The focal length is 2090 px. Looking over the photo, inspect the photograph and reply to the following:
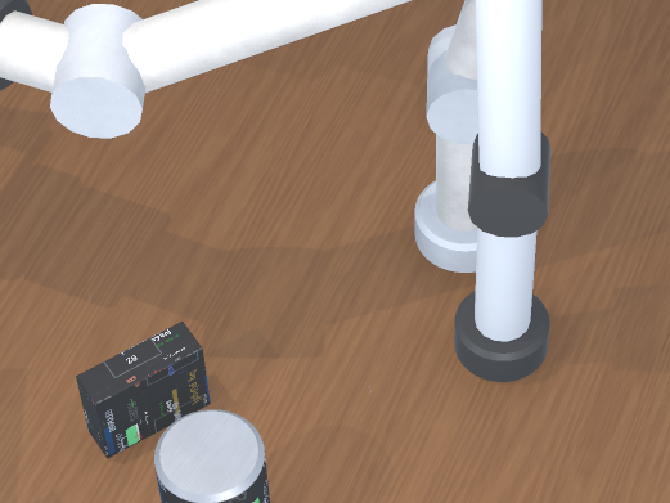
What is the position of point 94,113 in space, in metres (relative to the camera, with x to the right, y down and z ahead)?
(-0.154, -0.088, 1.345)

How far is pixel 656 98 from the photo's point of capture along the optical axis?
1728 mm

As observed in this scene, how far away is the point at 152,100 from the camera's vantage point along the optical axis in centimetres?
174.4

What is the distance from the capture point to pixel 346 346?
62.34 inches

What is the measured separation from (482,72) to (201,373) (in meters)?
0.339

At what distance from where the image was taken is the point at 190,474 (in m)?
1.389

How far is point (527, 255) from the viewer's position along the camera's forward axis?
146.7 centimetres

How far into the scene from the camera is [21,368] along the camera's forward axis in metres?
1.581

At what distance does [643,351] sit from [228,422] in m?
0.345

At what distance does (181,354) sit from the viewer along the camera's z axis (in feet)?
4.906

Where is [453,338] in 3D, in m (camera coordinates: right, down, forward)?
(0.090, 0.066, 1.585)

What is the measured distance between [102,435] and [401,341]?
0.791 feet

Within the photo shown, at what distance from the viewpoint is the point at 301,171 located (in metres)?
1.691

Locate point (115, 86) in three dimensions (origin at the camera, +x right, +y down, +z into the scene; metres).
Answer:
(-0.139, -0.104, 1.324)

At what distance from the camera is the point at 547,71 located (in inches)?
68.92
